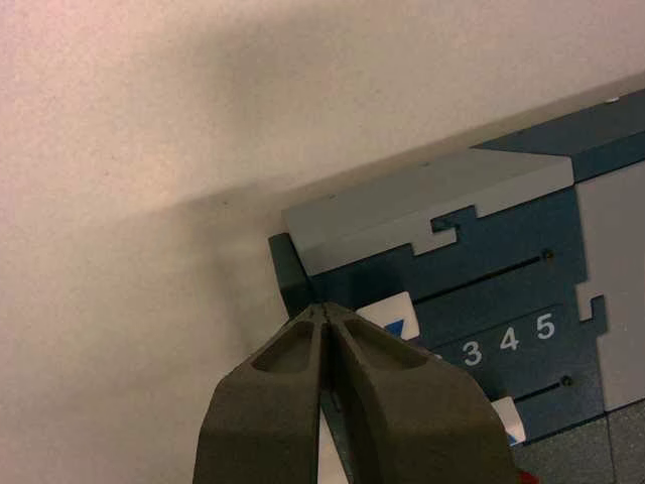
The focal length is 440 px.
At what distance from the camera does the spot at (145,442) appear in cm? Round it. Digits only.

25

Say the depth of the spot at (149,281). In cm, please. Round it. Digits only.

23

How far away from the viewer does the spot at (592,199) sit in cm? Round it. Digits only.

16

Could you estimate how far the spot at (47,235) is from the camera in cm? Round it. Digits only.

21

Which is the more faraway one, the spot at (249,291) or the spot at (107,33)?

spot at (249,291)

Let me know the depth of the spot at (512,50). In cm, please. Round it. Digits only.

23

